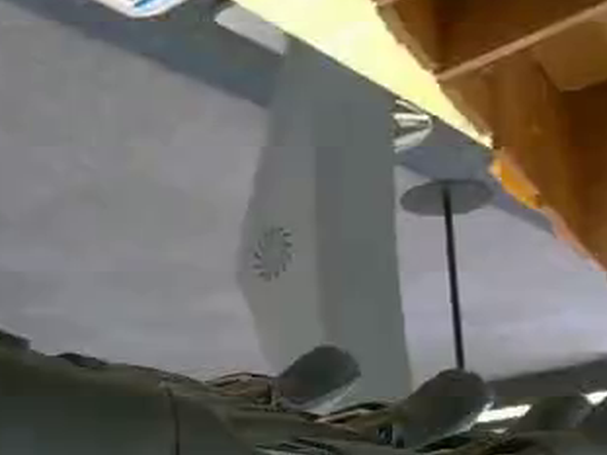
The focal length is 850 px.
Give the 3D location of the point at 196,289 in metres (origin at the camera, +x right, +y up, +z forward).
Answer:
(-0.414, -0.248, 3.474)

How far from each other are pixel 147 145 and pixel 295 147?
87.1cm

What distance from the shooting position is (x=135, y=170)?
7.752 feet

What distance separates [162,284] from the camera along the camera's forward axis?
132.95 inches

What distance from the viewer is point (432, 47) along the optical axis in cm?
20.4

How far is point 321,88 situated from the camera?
1435 millimetres

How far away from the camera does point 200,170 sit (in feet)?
7.787

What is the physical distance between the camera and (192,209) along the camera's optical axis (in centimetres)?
264.6

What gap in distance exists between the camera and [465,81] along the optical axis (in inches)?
8.39

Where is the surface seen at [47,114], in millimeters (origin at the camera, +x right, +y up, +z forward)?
(-581, 263, 2049)

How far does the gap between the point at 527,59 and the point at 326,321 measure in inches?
42.64

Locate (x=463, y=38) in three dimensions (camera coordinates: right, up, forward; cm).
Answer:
(3.9, 4.6, 20.2)

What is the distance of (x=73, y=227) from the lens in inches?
108.51

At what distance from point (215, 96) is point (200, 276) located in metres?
1.406

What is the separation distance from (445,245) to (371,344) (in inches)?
58.06

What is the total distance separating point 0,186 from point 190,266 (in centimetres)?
88.6

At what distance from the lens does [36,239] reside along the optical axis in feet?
9.347
